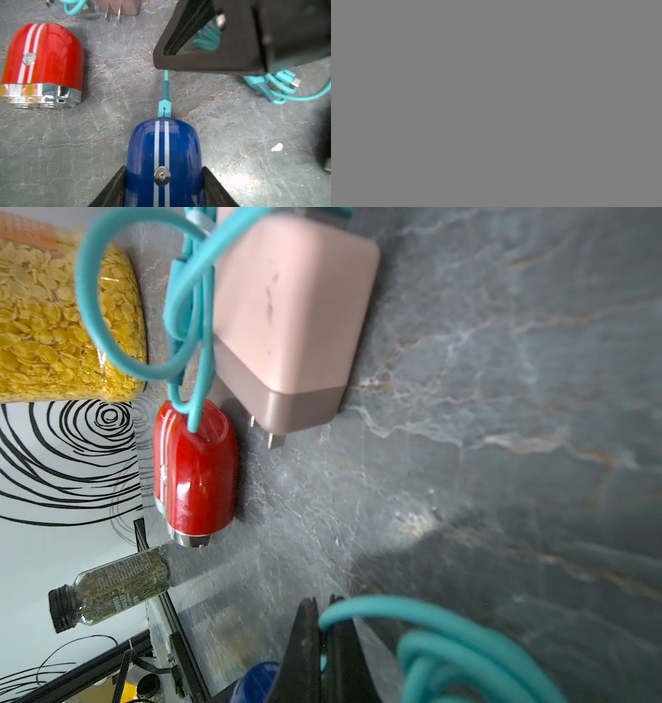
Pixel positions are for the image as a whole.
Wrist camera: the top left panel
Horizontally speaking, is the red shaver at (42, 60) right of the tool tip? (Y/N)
N
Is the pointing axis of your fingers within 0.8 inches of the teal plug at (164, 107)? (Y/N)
N
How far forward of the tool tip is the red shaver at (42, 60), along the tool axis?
3.3 centimeters
